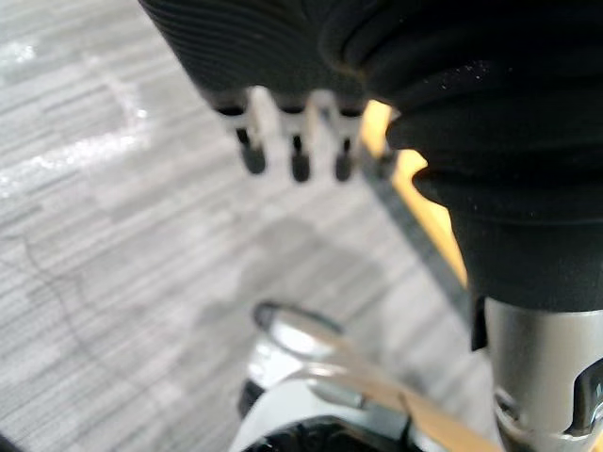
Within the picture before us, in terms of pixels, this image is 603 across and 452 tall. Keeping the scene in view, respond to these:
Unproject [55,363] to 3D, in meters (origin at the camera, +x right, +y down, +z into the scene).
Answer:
(-0.426, 0.214, 0.472)

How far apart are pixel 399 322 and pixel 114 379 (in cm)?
54.3

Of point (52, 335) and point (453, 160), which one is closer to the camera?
point (453, 160)

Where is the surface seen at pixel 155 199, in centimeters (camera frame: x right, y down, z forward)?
(-31.0, -7.3, 57.2)

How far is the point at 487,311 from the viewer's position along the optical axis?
112 mm

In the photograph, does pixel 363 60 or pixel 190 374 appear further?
pixel 190 374

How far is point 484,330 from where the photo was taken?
4.82 inches

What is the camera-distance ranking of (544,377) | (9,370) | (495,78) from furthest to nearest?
1. (9,370)
2. (544,377)
3. (495,78)

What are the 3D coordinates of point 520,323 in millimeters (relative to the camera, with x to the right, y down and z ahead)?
(75, 31, 102)

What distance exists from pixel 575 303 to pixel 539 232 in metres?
0.030

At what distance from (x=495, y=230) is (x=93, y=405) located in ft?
2.073

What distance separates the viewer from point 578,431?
4.71 inches

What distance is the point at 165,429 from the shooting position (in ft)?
1.584

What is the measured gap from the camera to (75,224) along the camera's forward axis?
531 millimetres

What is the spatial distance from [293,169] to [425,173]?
8.6 centimetres

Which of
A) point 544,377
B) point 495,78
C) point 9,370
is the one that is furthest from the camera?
point 9,370

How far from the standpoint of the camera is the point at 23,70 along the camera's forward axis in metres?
0.583

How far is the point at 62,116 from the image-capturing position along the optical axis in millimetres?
575

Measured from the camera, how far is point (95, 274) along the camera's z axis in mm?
518

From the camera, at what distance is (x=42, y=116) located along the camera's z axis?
56.8 centimetres

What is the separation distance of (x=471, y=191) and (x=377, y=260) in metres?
0.570

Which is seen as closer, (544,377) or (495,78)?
(495,78)

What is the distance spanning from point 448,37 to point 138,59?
79.6cm
